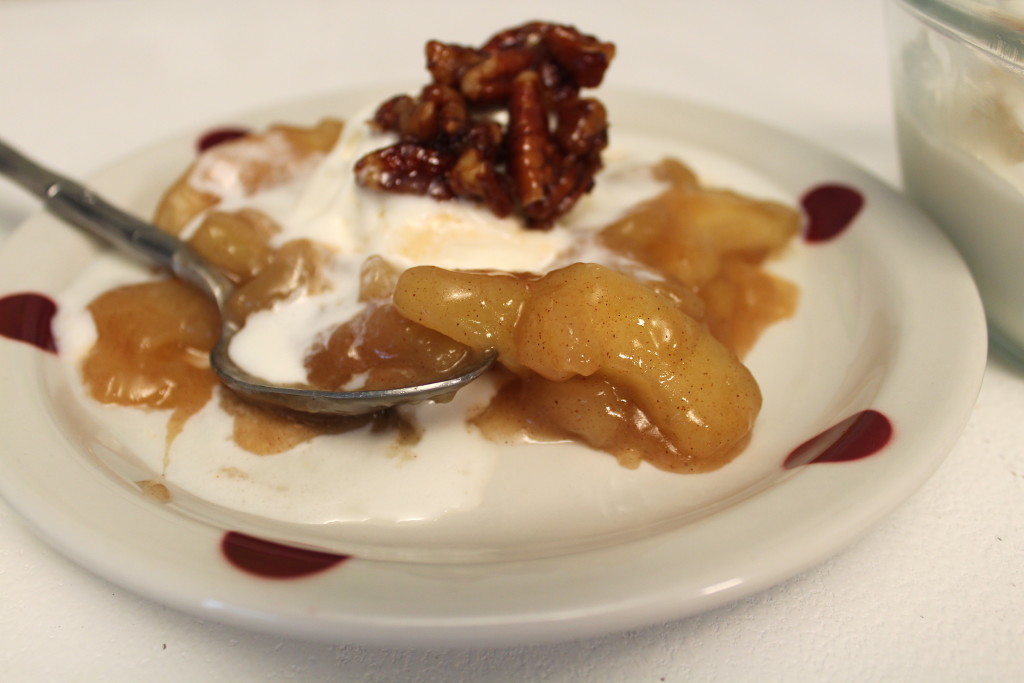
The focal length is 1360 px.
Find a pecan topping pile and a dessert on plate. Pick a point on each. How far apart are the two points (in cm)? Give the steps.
Pecan topping pile: at (495, 148), depth ≈ 25.2 cm
Dessert on plate: at (465, 268), depth ≈ 24.4 cm
Gap in the image plane ≈ 2.3 cm
Depth gap = 25.2 - 24.4 = 0.8 cm
Distance = √(gap in the image plane² + depth gap²) = √(2.3² + 0.8²) = 2.4 cm
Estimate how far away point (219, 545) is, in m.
0.196
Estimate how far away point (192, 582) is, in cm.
18.9
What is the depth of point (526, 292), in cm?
22.3
